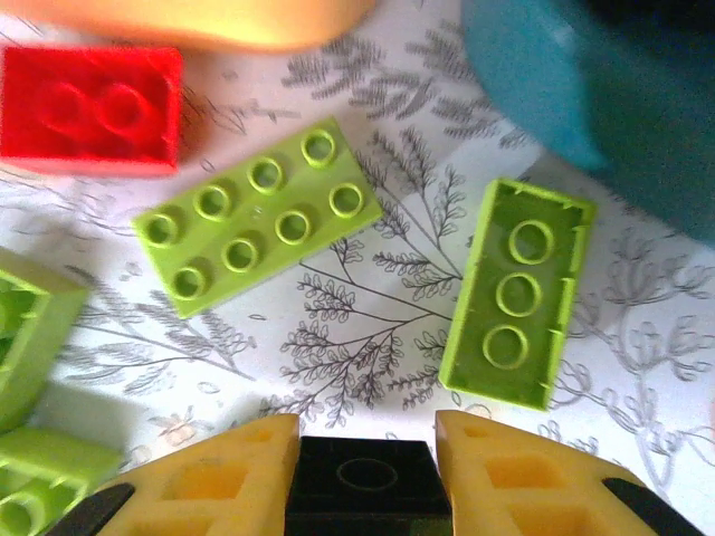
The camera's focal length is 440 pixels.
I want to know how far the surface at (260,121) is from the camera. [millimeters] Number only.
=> 139
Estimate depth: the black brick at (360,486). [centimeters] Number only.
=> 7.5
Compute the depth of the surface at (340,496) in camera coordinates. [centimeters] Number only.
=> 7.2
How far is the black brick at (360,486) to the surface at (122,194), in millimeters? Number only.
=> 116
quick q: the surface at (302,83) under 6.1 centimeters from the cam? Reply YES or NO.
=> NO.
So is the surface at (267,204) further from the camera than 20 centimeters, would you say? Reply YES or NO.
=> NO.
